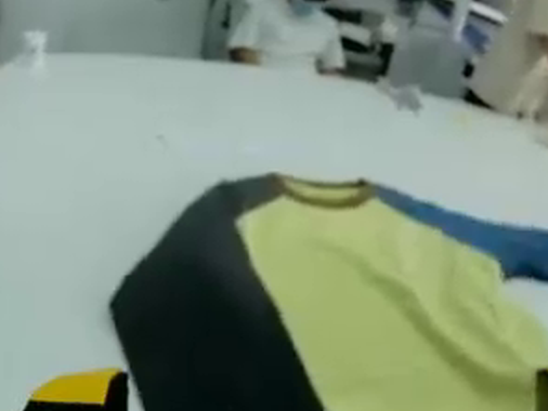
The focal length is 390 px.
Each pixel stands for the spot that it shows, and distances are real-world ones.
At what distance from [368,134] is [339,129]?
0.200ft

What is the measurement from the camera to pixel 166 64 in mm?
996

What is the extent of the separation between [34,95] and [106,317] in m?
0.594

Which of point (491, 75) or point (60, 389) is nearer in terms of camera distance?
point (60, 389)

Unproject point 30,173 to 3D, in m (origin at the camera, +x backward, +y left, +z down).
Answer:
(-0.423, 0.304, -0.037)

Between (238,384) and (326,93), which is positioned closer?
(238,384)

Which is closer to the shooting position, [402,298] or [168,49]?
[402,298]

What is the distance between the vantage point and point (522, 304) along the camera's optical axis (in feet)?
1.155

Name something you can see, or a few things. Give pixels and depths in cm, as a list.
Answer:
- shirt (378,350): 27.8 cm

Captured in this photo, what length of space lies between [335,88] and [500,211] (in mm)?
642

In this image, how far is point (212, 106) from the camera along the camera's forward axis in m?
0.730

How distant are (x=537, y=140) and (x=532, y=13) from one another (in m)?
0.535

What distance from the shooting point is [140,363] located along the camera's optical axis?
0.242m

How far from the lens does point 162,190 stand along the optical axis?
44.3 centimetres

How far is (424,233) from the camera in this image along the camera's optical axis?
0.441 meters

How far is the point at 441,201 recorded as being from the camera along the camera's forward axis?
53.9cm

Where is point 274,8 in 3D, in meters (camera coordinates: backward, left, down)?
(-1.682, 0.024, -0.911)

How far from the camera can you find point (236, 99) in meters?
0.798
